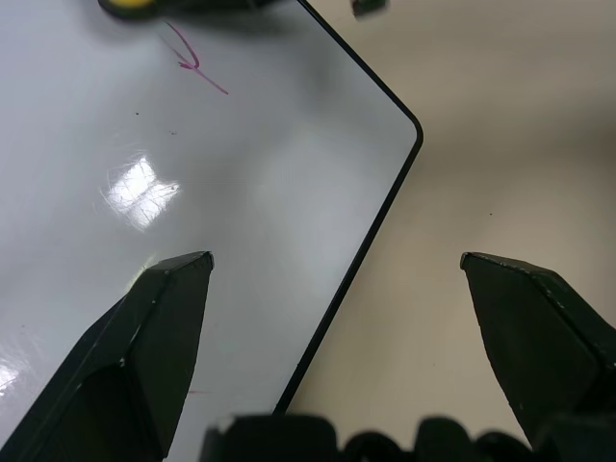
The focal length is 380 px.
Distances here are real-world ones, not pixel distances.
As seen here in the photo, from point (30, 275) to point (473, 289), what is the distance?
131mm

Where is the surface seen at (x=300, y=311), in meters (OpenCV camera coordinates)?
(-0.003, 0.031, 0.148)

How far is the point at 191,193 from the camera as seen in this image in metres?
0.146

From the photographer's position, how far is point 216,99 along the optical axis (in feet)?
0.521

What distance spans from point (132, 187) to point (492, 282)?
0.396 ft

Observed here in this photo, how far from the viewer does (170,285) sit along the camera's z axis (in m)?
0.073

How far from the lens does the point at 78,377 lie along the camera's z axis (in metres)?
0.057

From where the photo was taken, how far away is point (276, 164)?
16.4 cm

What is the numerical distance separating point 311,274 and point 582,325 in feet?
0.334

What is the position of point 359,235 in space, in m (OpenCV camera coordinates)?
(0.023, 0.001, 0.169)

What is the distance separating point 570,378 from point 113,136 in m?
0.150

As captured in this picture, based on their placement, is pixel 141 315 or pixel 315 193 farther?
pixel 315 193

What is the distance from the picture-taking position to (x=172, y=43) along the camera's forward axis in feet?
0.508

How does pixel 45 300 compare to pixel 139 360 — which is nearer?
pixel 139 360

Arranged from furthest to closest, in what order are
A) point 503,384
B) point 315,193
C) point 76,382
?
point 315,193
point 503,384
point 76,382

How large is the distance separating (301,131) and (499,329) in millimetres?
120

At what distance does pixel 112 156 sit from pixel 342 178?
95 millimetres

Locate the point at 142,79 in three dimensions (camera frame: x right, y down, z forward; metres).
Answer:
(-0.064, -0.060, 0.147)

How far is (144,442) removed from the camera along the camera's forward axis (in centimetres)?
6.6

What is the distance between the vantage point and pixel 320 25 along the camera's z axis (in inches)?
7.44

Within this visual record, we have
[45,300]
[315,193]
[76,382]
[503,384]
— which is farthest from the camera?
[315,193]

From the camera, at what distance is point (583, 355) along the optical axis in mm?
62

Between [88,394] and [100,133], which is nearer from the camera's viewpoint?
[88,394]
